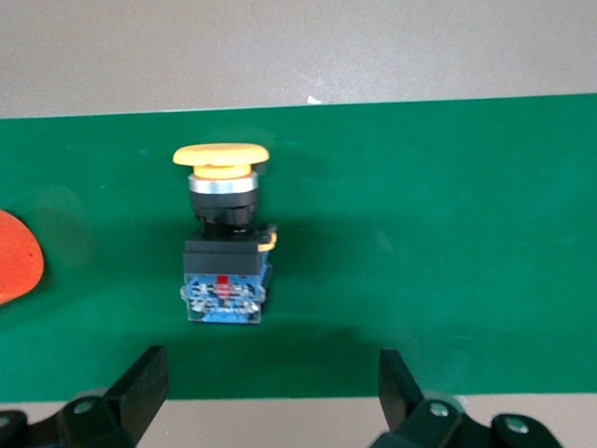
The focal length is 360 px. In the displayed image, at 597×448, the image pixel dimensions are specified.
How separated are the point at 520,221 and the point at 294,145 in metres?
0.113

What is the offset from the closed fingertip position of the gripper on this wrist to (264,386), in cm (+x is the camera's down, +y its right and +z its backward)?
(2.4, -0.8, -2.4)

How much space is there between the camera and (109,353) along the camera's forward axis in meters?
0.187

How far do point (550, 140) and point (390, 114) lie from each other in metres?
0.074

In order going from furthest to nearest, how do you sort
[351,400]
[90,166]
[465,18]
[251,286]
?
[351,400], [465,18], [90,166], [251,286]

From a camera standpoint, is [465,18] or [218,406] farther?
[218,406]

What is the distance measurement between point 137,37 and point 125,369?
20.1 centimetres

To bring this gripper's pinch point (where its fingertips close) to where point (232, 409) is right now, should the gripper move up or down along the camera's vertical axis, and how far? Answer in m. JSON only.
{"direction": "down", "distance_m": 0.080}

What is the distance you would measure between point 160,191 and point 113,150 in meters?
0.029

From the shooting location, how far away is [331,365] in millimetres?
184

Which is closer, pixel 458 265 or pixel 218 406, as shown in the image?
pixel 458 265

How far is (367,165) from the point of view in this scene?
0.549ft

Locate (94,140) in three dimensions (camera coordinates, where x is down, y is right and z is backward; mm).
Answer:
(-40, -97, -168)

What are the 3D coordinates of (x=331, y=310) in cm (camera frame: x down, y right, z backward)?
(4.2, 1.5, -18.0)

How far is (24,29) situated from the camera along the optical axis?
23.1cm

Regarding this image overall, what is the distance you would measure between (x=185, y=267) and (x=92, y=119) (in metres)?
0.085

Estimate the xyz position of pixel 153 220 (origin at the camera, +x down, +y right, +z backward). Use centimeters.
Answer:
(-0.2, -7.1, -17.4)

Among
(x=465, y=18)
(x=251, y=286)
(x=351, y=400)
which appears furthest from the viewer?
(x=351, y=400)

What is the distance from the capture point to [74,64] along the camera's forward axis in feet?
0.768

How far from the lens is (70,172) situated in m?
0.171

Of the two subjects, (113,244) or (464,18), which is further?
(464,18)

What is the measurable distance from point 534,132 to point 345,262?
0.343 ft

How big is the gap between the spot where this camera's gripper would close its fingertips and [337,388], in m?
0.045

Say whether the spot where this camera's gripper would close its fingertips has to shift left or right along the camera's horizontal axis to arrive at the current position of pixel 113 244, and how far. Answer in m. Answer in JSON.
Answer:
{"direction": "left", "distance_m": 0.082}

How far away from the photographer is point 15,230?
0.175m

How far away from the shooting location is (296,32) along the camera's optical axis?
227 millimetres

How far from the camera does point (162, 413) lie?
0.275 m
